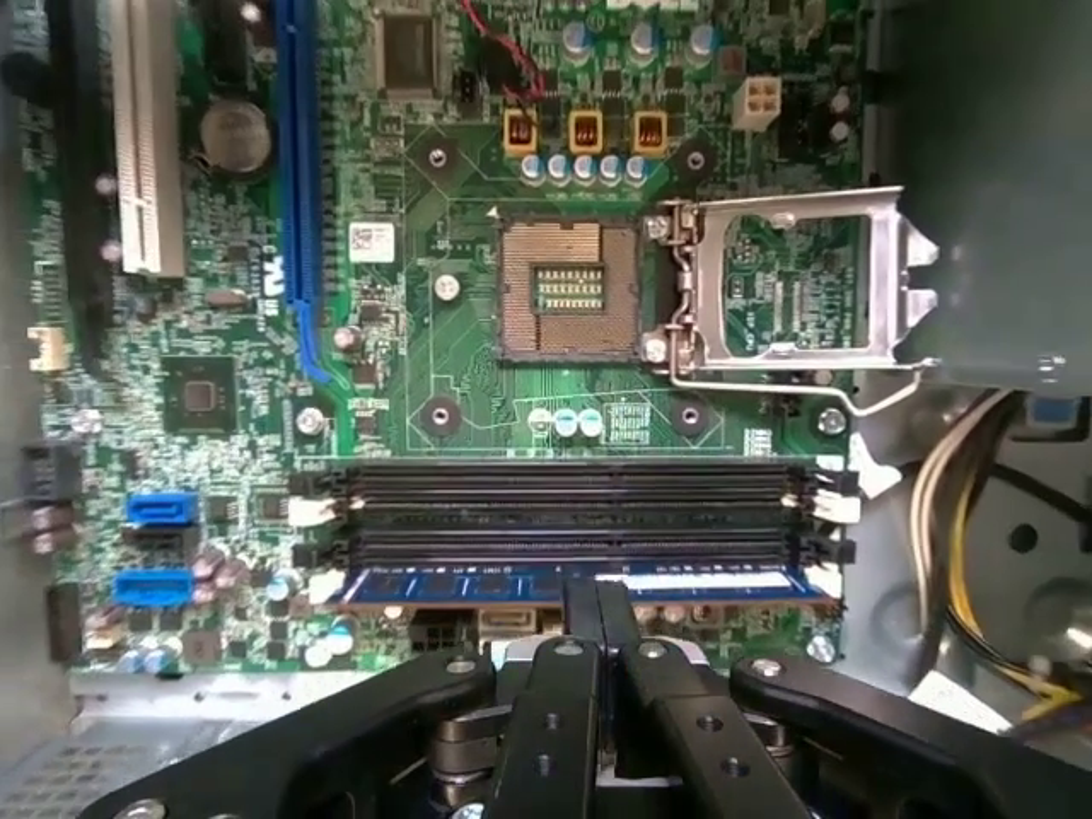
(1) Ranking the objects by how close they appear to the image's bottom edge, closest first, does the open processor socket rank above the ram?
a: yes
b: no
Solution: b
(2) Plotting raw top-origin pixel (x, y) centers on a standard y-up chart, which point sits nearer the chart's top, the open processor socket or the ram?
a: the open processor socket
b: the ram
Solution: b
